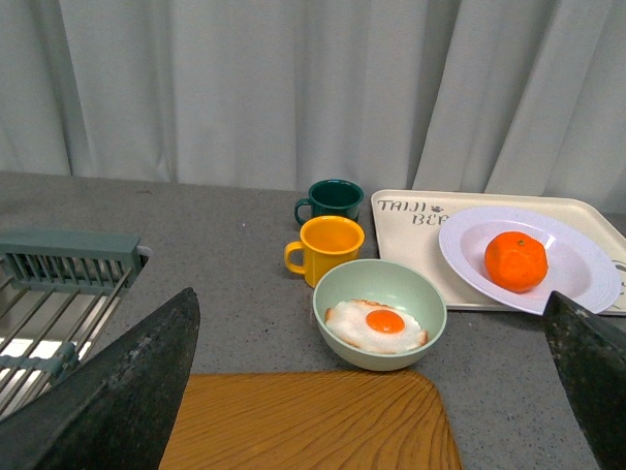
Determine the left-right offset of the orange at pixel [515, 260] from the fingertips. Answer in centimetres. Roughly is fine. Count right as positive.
21
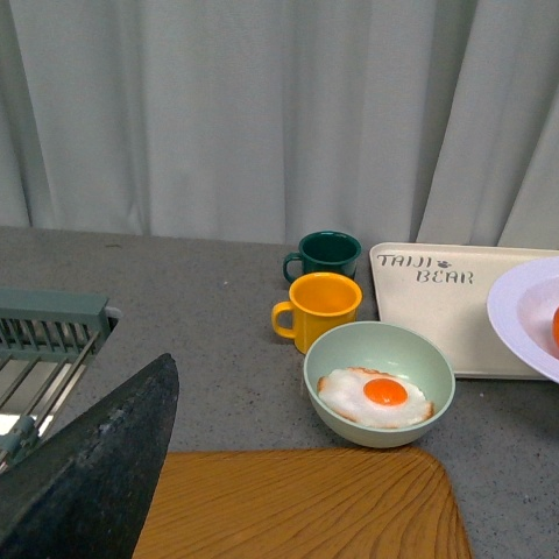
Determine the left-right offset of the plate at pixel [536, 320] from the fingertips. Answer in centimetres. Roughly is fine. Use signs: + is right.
21
